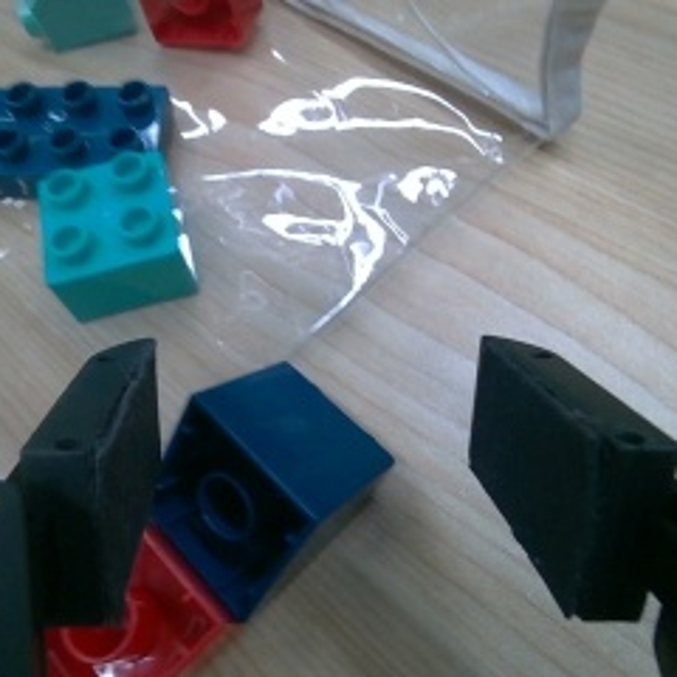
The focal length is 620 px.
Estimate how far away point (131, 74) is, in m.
0.191
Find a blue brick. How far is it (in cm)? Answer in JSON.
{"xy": [26, 131], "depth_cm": 16.7}
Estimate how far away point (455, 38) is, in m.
0.170
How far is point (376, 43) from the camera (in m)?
0.179
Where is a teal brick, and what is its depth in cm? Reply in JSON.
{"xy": [114, 244], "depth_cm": 13.9}
